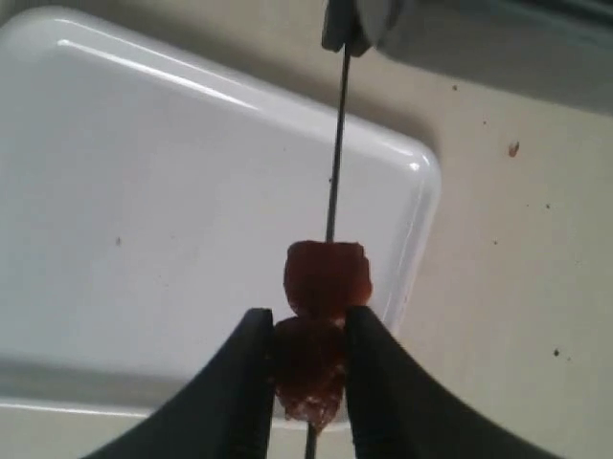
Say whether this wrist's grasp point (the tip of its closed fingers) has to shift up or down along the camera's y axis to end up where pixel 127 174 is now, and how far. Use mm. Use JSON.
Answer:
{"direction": "up", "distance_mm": 53}

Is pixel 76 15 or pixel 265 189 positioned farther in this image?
pixel 265 189

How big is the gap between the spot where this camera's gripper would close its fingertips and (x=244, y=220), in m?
0.16

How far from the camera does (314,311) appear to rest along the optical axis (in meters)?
0.12

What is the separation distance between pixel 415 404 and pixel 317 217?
22.0 centimetres

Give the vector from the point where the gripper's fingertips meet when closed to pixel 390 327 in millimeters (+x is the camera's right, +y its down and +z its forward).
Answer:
(56, 45, 199)

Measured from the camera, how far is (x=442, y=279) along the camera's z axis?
0.33 m

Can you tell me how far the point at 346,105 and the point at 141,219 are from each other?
0.14m

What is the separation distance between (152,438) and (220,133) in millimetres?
214

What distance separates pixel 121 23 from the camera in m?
0.24

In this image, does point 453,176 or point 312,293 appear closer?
point 312,293

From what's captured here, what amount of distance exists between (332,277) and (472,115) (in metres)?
0.24

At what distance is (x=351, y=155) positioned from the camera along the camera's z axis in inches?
11.60

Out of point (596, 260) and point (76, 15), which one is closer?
point (76, 15)

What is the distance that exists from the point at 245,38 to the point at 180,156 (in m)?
0.07

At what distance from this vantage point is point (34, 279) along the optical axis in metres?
0.24

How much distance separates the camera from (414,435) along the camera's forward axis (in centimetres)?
6.5

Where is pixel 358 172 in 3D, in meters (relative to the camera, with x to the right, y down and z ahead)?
(0.034, -0.024, 0.298)

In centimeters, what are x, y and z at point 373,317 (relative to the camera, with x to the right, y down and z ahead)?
(1.6, 2.5, 10.9)

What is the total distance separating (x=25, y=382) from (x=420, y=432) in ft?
0.81

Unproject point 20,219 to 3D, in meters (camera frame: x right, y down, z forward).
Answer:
(-0.141, 0.004, 0.236)

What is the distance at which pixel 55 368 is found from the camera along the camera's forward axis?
0.828 feet

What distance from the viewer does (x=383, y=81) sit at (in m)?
0.29

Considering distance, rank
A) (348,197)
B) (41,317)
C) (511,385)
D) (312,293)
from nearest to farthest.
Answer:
(312,293)
(41,317)
(348,197)
(511,385)

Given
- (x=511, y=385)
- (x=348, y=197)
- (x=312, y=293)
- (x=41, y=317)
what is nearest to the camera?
(x=312, y=293)

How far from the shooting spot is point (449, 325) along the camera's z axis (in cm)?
34.3

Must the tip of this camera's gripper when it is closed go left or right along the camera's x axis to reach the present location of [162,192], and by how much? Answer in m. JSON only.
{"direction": "left", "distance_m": 0.079}
